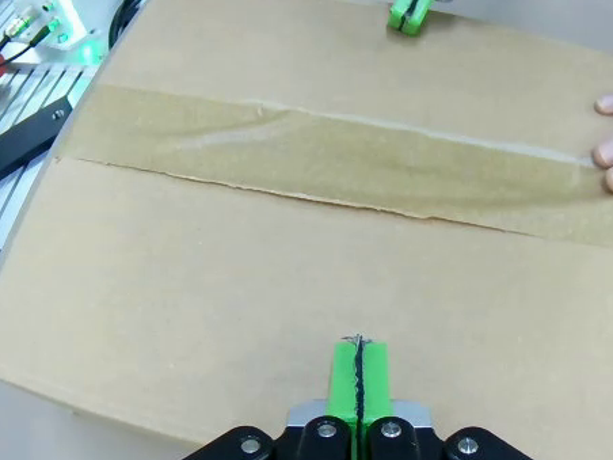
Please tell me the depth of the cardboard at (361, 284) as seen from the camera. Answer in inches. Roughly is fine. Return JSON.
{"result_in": 7}
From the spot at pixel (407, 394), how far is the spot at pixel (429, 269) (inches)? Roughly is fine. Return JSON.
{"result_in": 2}
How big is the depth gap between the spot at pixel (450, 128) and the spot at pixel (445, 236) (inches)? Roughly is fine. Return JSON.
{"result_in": 1}
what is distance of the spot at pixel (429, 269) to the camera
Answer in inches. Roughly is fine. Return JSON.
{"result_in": 7}
